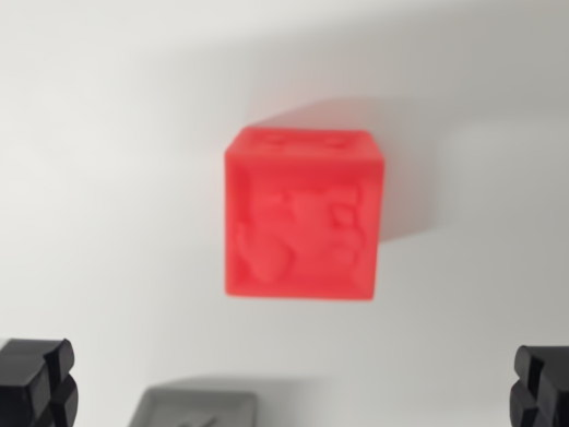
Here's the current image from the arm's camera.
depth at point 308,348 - 0.26 meters.
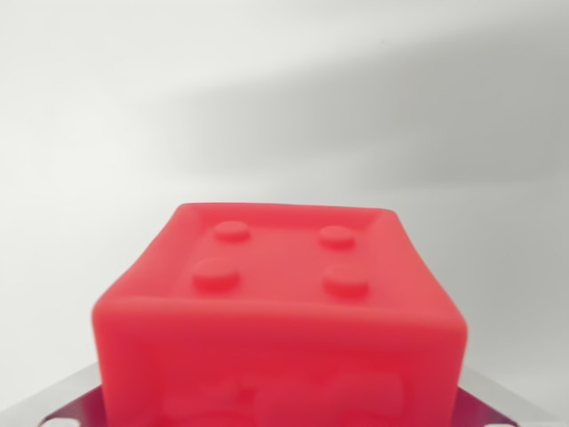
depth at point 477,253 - 0.26 meters.
